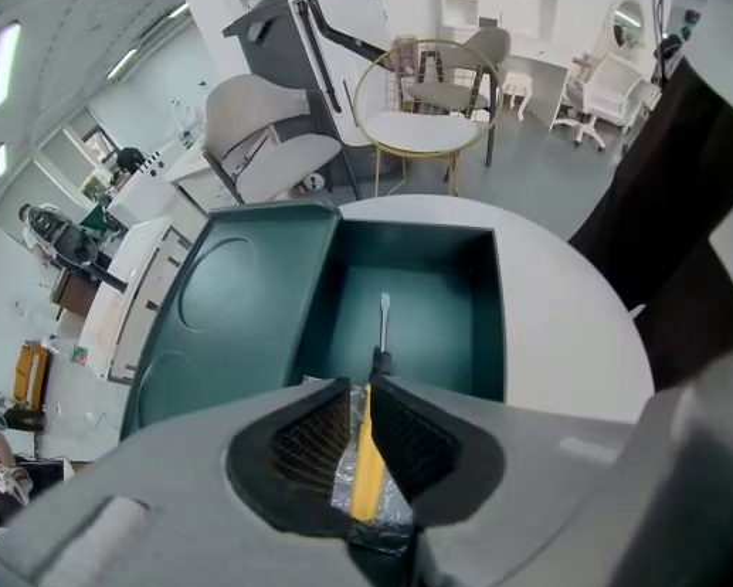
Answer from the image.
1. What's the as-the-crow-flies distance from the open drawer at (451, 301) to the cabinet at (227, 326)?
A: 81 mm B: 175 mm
B
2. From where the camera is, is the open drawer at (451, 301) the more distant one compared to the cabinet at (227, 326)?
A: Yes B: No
A
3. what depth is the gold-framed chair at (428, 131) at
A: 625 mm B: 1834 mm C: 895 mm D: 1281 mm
A
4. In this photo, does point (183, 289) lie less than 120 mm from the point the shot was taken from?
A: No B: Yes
A
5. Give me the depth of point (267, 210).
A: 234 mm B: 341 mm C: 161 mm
C
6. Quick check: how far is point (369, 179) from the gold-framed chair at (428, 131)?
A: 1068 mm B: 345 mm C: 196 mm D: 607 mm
D
